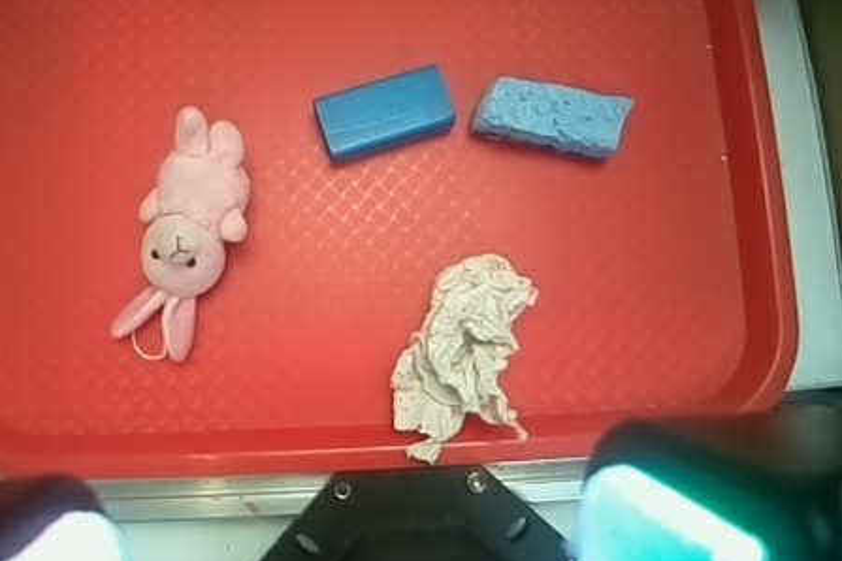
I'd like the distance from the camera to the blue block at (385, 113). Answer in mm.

Approx. 292mm

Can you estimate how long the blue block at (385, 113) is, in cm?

Approx. 6.2cm

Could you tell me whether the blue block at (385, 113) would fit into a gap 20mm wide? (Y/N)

N

